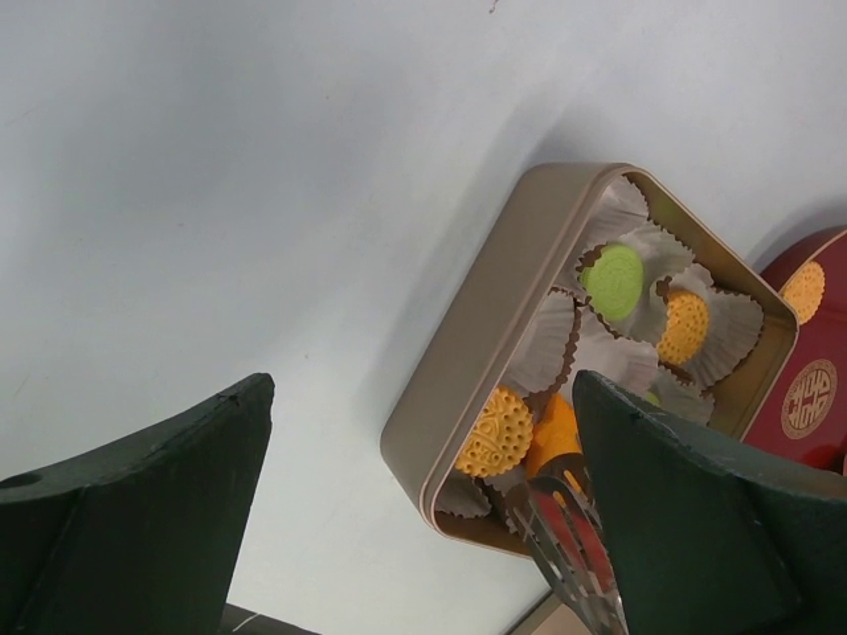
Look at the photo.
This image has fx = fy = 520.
Question: How far forward along the gripper's pointing direction does the green round cookie near (613, 281) sit relative to the gripper's fingertips?
Answer: Something like 119 mm.

Question: gripper to the orange dotted cookie near (495, 449): go left or go right?
Answer: Right for the orange dotted cookie near (495, 449).

Question: Question for the scene: gripper goes 70 mm ahead in its facing direction — is the orange dotted cookie near (495, 449) still beyond it? (Y/N)
Answer: N

Question: Which direction, left or right, aligns the end effector with the green round cookie near (613, 281)?
Answer: Right, that's it.

